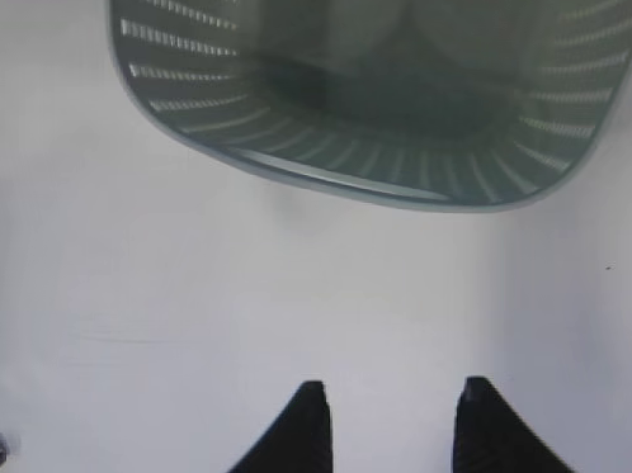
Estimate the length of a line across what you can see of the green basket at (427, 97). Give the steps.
Physical size ≈ 14.1 cm
Edges: (135, 98), (614, 98)
Size in the image = 614 - 135 = 479 px
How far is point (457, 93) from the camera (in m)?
0.265
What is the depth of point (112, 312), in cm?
29.2
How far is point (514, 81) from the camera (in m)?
0.263
